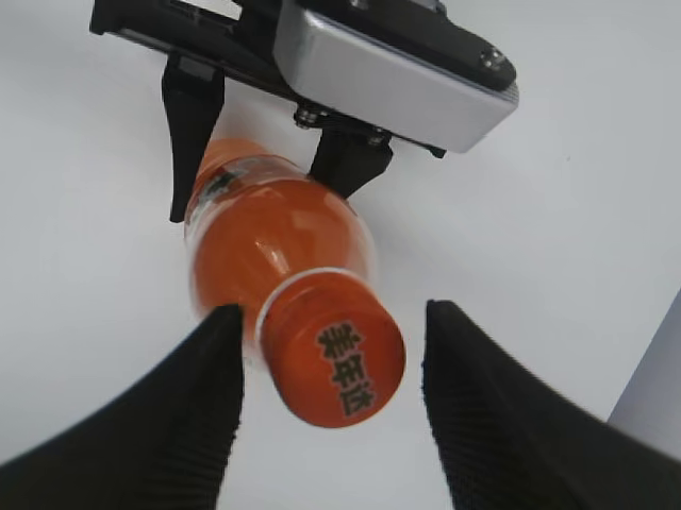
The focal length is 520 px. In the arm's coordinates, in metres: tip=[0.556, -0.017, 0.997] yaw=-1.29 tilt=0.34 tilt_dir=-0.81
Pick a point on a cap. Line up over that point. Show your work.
Cap: at (335, 358)
Spot straight below the gripper: (337, 344)
Error right in the picture ≈ -0.004 m
Error up in the picture ≈ 0.002 m
Picture right, in the arm's axes = (cos(yaw), sin(yaw)) = (cos(-1.29), sin(-1.29)) = (0.277, -0.961)
Picture up, in the arm's axes = (-sin(yaw), cos(yaw)) = (0.961, 0.277)
Move = error right × picture right + error up × picture up = -0.004 × (0.277, -0.961) + 0.002 × (0.961, 0.277) = (0.001, 0.004) m
New position = tip + move = (0.556, -0.017) + (0.001, 0.004) = (0.557, -0.013) m
Length of the move = √(0.001² + 0.004²) = 0.004 m
Lined up to begin with (within 0.02 m)? 0.004 < 0.02, so yes
